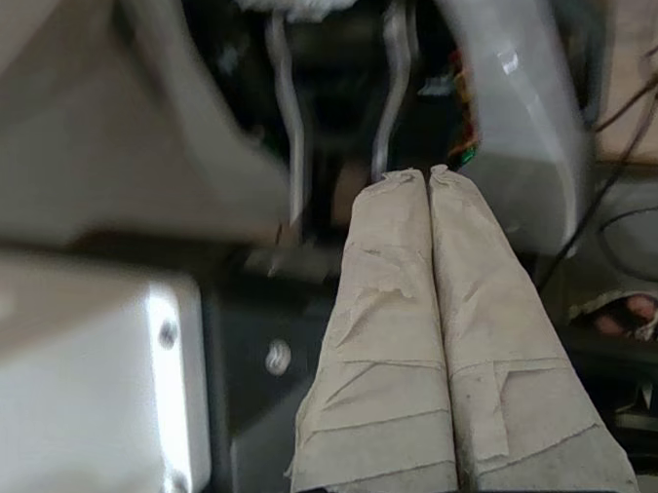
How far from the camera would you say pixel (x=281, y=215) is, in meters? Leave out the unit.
0.953

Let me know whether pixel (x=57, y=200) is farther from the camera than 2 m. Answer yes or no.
No

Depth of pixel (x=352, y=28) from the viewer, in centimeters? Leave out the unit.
68.0

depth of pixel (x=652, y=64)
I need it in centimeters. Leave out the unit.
78.4

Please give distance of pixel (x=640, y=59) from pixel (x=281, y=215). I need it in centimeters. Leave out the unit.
54.6

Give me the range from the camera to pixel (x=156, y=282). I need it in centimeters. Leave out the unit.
34.3

